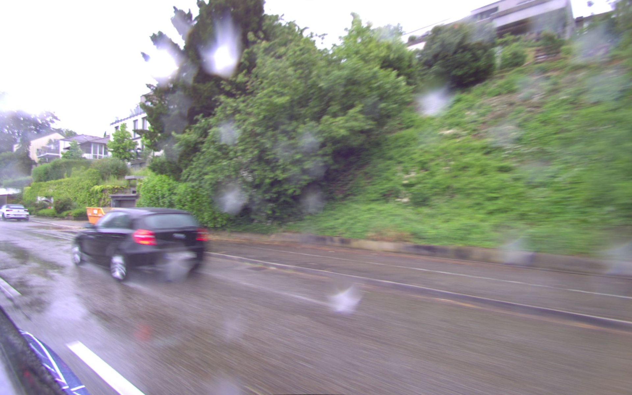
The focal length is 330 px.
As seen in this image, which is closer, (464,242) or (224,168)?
(464,242)

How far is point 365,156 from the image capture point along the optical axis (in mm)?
16251

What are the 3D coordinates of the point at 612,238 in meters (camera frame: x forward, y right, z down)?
(6.72, 6.16, 0.84)

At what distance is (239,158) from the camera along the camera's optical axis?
12675 mm

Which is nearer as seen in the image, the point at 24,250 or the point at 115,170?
the point at 24,250

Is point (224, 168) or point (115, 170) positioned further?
point (115, 170)

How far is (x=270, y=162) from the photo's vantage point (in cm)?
1205

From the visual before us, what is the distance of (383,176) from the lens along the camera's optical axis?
543 inches

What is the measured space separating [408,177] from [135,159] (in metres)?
38.1

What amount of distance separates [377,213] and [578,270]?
552cm

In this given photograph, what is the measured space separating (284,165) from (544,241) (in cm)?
758

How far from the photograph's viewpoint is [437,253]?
8494 millimetres

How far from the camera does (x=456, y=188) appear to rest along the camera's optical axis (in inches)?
455

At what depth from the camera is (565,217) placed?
8.54 m

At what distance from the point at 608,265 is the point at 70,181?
1711 inches

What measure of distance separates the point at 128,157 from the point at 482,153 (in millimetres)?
40549

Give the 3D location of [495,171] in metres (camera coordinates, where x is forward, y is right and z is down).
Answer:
(11.25, 6.33, -0.82)

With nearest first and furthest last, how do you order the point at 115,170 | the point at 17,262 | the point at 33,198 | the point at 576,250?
the point at 576,250, the point at 17,262, the point at 115,170, the point at 33,198

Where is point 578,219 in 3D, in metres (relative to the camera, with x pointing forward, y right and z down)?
(8.26, 6.73, 0.55)

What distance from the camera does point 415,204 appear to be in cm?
1160

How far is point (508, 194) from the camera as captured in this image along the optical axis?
32.5 feet

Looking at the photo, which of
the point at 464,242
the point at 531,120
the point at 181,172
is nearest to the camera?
the point at 464,242

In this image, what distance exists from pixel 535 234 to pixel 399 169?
271 inches
